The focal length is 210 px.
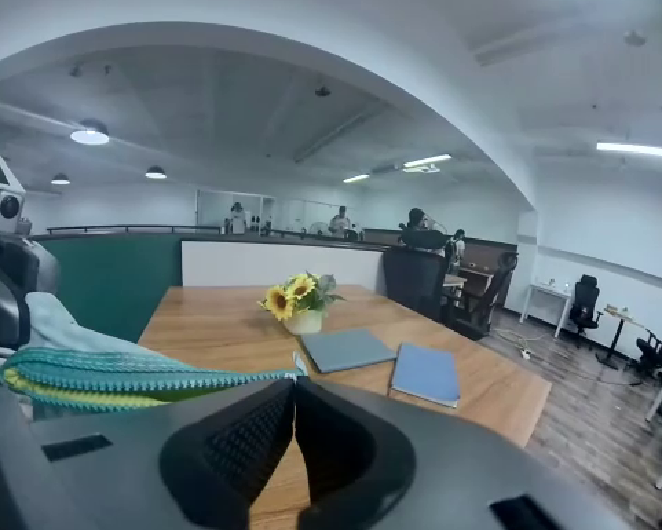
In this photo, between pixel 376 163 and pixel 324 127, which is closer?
pixel 324 127

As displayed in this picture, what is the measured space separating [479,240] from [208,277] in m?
5.240

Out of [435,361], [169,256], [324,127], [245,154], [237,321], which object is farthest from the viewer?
[245,154]

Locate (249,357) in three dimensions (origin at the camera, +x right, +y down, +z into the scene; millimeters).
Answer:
(-182, 213, 425)

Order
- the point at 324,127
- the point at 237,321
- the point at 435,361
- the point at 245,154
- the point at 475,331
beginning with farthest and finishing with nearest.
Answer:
the point at 245,154 → the point at 324,127 → the point at 475,331 → the point at 237,321 → the point at 435,361

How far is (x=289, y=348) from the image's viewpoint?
0.490 metres

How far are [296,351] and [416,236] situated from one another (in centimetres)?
112.7

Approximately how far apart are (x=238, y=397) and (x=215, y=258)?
0.892 meters

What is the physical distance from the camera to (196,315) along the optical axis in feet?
1.820

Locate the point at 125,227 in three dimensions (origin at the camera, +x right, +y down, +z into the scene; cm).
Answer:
(-418.3, -84.9, 303.7)

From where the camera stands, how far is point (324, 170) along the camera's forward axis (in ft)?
16.820

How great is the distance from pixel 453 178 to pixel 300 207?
3.859 m

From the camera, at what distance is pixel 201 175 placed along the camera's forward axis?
3688 millimetres

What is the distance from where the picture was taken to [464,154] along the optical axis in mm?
3748

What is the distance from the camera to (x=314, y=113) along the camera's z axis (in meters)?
3.040

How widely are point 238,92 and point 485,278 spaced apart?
5.397 meters

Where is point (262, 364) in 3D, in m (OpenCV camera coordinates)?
(-0.147, 0.220, 0.411)

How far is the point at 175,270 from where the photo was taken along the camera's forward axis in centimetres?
74.4

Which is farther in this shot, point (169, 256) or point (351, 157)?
point (351, 157)

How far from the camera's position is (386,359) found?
0.494 m

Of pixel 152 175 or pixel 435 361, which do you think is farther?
pixel 152 175

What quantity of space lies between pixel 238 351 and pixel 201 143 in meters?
4.873

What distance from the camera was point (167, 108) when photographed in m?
2.191
